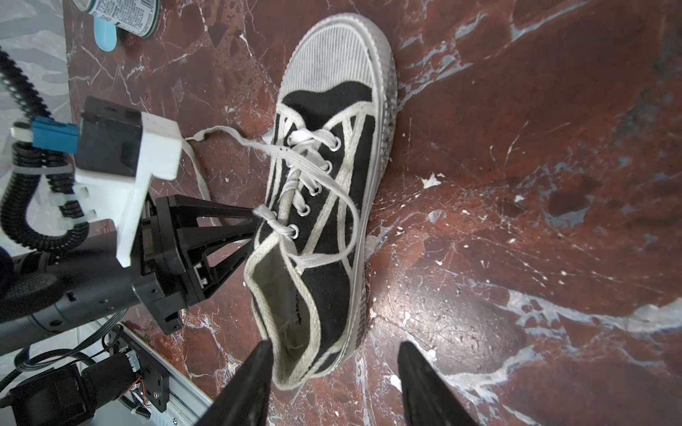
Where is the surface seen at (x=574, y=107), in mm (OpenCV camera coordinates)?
(133, -55, 132)

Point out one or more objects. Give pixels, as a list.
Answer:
- laces (306, 173)

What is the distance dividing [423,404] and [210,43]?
346mm

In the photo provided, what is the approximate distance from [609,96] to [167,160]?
24.4 cm

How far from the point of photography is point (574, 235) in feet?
0.450

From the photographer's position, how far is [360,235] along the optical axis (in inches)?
6.41

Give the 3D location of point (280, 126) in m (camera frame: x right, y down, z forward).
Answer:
(-0.040, -0.062, 0.183)

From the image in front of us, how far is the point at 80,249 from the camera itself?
6.55 inches

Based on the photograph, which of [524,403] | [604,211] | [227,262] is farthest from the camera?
[227,262]

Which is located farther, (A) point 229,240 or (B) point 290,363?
(A) point 229,240

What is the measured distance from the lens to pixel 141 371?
16.39 inches

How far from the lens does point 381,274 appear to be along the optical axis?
0.196m

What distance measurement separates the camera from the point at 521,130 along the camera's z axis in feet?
0.473

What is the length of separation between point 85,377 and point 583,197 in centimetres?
62.4

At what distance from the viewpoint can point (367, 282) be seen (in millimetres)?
203

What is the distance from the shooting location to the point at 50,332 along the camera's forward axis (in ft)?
0.527

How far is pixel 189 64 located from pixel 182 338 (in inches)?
13.92
